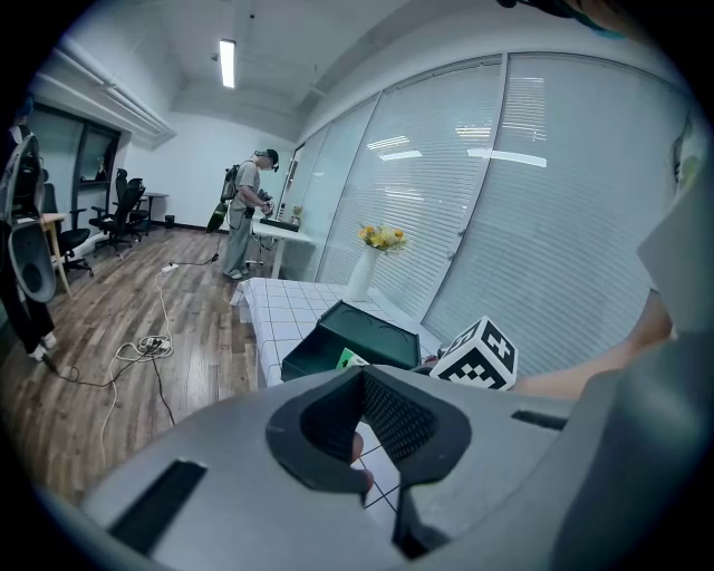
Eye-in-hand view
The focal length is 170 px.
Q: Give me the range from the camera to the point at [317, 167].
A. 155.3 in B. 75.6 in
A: B
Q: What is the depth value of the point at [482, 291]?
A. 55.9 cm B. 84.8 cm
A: A
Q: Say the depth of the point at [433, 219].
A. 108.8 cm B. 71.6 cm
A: B
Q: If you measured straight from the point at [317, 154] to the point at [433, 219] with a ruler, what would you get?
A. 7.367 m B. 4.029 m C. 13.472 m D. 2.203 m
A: D
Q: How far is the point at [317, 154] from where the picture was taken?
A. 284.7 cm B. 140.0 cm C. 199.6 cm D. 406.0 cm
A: C
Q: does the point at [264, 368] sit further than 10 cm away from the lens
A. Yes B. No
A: A
